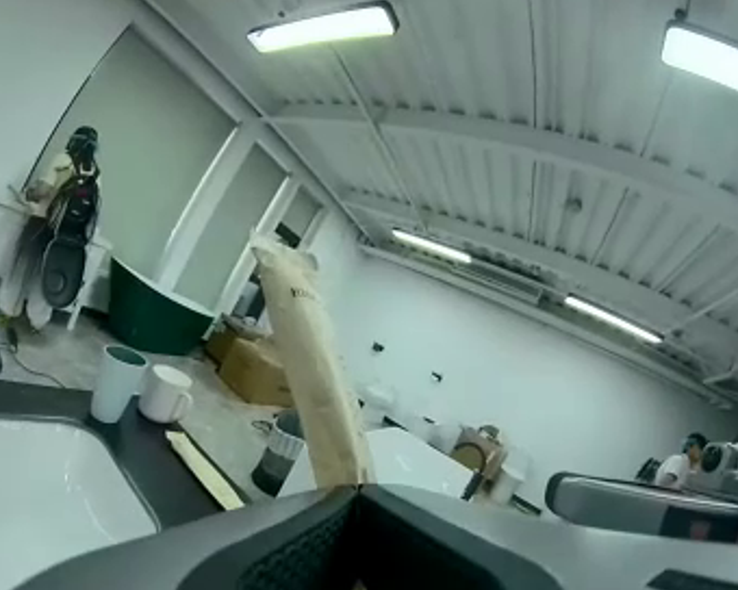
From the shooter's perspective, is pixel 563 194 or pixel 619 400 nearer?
pixel 563 194

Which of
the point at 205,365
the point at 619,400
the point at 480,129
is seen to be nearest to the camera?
the point at 480,129

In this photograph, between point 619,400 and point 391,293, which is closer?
point 619,400

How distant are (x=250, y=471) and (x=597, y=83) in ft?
10.253

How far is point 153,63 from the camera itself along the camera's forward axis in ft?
7.921

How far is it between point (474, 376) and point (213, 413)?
12.640ft

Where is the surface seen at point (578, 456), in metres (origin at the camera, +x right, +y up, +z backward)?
(3.043, -2.239, -3.950)

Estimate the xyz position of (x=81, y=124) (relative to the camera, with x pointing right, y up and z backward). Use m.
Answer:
(-2.427, 1.550, -2.110)

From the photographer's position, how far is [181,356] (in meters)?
3.074

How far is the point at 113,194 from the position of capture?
102.03 inches

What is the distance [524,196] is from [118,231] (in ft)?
12.942

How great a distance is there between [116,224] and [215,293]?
5.117ft

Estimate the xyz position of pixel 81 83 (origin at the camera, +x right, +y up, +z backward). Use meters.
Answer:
(-2.333, 1.850, -1.943)

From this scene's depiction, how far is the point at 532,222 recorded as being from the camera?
327.6 centimetres

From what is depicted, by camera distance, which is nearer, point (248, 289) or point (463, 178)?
point (463, 178)

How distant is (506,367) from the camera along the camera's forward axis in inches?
185.93

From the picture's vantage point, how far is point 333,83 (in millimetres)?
2741

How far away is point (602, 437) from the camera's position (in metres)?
3.906

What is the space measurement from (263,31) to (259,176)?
222.0 centimetres

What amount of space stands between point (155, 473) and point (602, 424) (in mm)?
5340

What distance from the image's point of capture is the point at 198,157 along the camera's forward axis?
322.8 centimetres

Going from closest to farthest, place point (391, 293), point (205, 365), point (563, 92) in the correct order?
point (563, 92) → point (205, 365) → point (391, 293)

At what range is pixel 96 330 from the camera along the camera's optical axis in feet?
7.863
